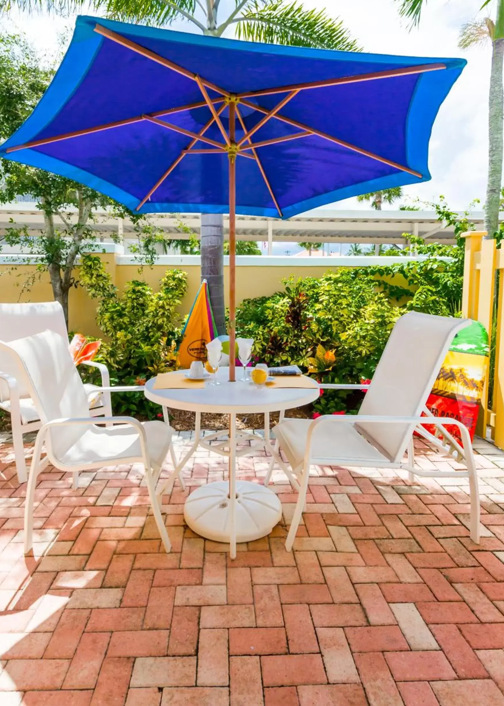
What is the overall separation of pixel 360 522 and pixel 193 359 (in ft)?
8.68

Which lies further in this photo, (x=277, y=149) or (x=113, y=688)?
(x=277, y=149)

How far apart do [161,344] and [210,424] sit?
1175mm

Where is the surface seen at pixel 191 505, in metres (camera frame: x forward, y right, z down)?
(2.68, -0.35, 0.87)

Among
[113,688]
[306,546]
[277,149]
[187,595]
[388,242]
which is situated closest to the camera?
[113,688]

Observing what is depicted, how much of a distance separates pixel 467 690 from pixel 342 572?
704mm

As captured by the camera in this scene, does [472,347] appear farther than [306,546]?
Yes

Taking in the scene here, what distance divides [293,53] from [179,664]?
223cm

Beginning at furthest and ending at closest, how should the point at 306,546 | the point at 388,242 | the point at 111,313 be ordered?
the point at 388,242
the point at 111,313
the point at 306,546

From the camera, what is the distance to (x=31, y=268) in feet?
20.0

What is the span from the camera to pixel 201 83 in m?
2.07

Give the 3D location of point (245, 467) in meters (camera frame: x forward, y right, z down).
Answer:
(3.52, -0.06, 0.86)

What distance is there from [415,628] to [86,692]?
4.12 feet

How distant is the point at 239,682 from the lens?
5.29 ft

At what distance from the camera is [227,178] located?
11.4 ft

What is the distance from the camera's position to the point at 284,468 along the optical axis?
2.70 meters

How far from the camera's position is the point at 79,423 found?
240 centimetres

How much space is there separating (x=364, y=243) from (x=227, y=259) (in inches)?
354

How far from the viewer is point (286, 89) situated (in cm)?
215

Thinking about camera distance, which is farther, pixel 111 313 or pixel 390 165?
pixel 111 313

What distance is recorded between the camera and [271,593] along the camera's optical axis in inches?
81.6

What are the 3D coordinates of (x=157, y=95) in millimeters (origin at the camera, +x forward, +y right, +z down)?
(2387, -492, -1340)

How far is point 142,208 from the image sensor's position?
11.6 ft
